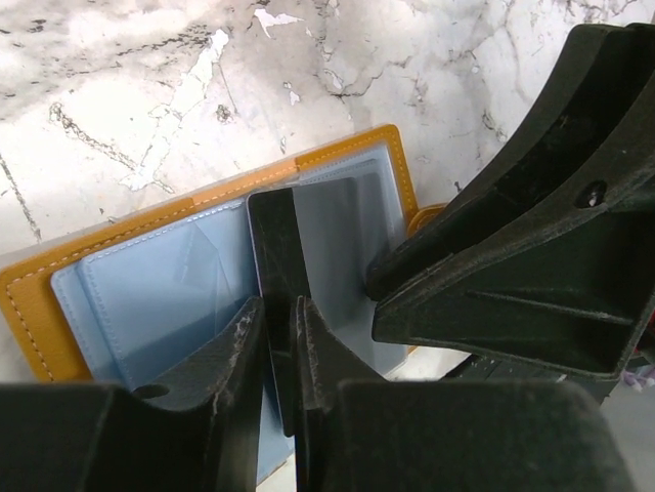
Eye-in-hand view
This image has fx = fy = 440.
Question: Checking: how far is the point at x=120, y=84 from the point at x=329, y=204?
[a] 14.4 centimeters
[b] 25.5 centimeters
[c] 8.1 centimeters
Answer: [c]

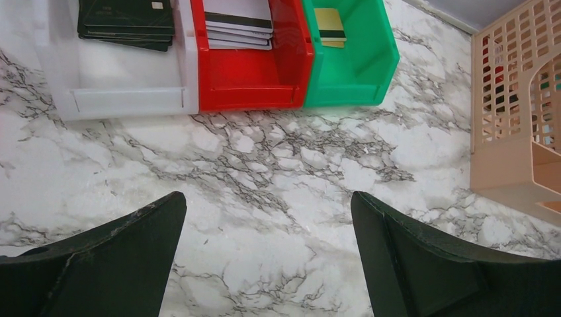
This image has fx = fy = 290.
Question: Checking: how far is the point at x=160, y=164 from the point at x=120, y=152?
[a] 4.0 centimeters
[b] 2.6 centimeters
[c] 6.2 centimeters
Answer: [a]

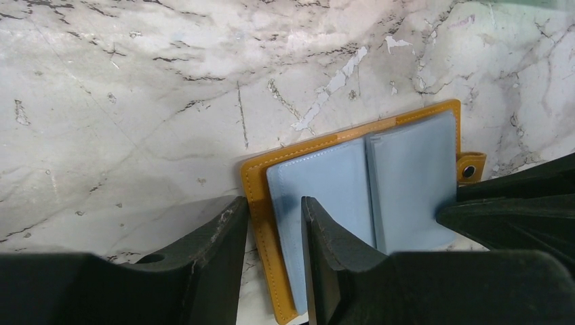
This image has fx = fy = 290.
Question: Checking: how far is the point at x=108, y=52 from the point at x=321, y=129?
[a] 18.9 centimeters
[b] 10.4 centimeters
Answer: [b]

